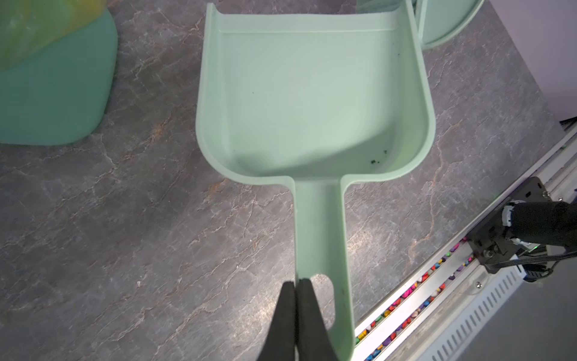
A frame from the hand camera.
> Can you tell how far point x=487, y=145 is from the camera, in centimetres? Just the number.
37.3
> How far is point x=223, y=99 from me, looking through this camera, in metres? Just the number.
0.144
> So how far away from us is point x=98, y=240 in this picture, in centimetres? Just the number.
23.5
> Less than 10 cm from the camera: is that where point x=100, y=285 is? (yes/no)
no
